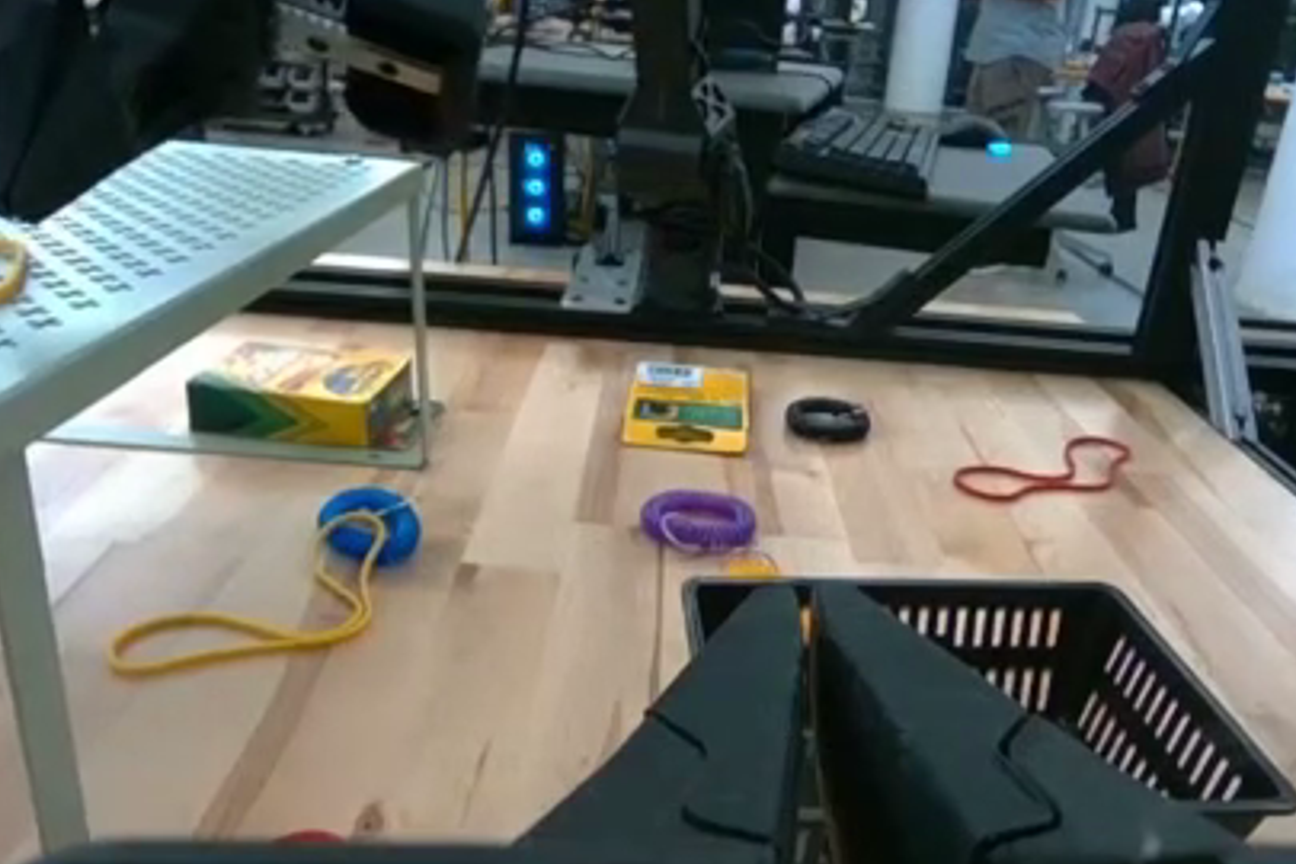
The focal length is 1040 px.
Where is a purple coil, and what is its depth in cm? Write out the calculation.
Location: (699, 523)
Edge pixels: (641, 520), (753, 520)
Apparent size = 753 - 641 = 112 px
Real size: about 5.4 cm
Depth = focal length * real size / apparent size = 1040 * 5.4 / 112 = 50.1 cm
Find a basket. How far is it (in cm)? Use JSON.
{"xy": [1064, 644], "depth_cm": 37.3}
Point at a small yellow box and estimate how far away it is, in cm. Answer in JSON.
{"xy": [289, 395], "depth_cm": 54.4}
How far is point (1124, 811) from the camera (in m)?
0.061
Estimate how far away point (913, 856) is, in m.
0.073
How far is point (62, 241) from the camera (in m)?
0.299
